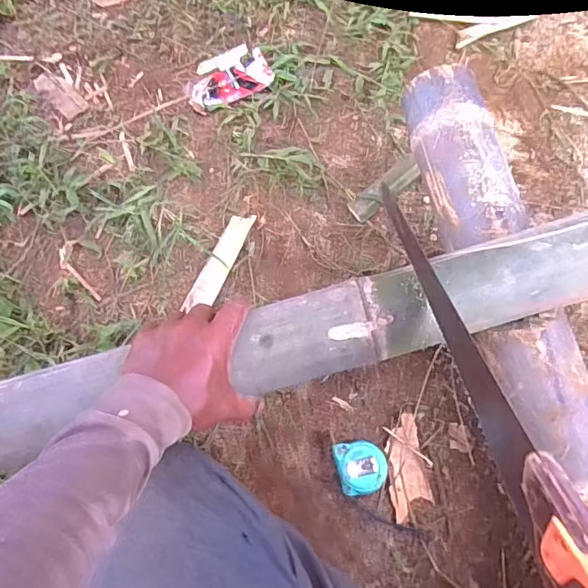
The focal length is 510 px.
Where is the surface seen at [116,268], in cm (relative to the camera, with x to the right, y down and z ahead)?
(-25.2, -3.7, 72.9)

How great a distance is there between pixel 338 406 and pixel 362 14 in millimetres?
701

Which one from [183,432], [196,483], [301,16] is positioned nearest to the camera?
[183,432]

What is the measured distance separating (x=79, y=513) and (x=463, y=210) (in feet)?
1.57

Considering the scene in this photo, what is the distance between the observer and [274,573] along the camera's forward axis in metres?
0.46

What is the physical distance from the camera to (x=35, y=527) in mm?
299

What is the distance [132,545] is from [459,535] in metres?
0.36

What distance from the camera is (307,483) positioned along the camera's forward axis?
619 mm

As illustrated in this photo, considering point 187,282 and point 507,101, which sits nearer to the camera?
point 187,282

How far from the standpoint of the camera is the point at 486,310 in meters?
0.49

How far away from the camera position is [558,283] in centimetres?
48.9

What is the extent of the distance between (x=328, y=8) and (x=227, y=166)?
38.5 cm

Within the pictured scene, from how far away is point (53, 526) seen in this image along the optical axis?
0.31m

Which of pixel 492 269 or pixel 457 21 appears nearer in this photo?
pixel 492 269

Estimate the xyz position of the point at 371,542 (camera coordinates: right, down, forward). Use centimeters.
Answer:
(8.8, 28.5, 58.8)

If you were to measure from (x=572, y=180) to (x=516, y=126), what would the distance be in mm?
126

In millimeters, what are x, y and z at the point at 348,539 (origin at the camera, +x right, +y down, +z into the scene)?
(63, 283, 590)

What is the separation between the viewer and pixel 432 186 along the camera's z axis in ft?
2.03

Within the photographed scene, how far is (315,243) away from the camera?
737 millimetres

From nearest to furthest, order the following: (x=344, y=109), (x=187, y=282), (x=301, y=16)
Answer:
(x=187, y=282), (x=344, y=109), (x=301, y=16)

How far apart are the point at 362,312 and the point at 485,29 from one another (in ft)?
2.36

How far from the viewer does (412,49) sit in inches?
34.53

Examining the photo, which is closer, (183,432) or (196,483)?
(183,432)
